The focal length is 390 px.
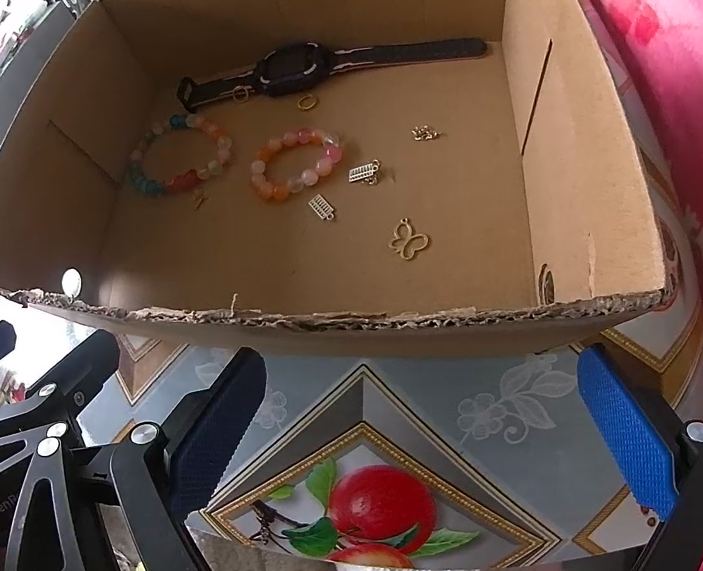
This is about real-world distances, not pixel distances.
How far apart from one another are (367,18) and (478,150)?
0.122 meters

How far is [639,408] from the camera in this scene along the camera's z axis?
0.067m

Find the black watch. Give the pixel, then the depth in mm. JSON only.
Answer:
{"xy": [293, 73], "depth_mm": 228}

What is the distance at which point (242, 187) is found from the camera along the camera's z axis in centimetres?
22.6

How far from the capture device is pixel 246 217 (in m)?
0.219

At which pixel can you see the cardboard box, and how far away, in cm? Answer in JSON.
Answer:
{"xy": [299, 329], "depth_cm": 8.2}

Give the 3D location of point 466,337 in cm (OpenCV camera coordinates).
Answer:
(2.7, 1.3, 8.9)

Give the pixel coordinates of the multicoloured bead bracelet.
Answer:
[181, 163]

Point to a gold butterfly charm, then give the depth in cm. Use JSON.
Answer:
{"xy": [408, 241], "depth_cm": 19.2}

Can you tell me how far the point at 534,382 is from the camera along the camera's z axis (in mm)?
161

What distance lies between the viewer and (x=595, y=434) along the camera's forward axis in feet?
0.479

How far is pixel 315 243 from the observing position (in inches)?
8.03

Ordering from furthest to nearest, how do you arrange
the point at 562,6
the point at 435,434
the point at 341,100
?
the point at 341,100
the point at 435,434
the point at 562,6

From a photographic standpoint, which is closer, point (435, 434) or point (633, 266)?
point (633, 266)

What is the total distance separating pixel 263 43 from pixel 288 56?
0.091 feet

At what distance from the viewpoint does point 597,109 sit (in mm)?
82

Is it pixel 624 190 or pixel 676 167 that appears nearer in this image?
pixel 624 190

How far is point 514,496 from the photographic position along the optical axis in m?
0.149

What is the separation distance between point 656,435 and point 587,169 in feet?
0.250

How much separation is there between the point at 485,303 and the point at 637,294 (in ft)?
0.377

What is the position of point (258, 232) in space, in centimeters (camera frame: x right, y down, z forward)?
(-5.3, -2.9, 21.4)
